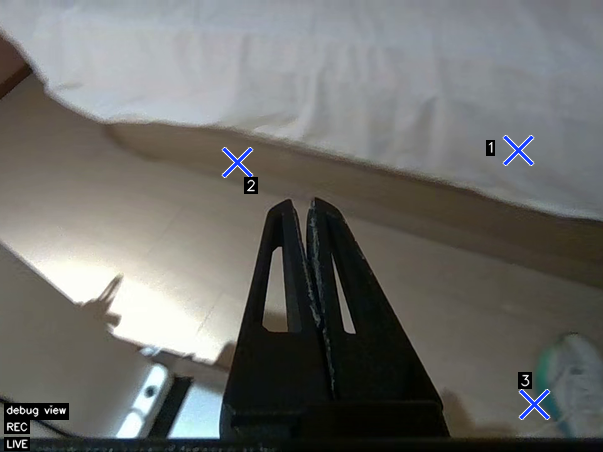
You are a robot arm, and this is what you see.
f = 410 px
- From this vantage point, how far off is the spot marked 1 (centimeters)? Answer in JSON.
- {"result_cm": 60.0}
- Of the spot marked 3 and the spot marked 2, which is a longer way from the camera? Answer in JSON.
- {"result": "spot marked 2"}
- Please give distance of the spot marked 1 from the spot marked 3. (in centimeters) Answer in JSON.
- {"result_cm": 50.3}
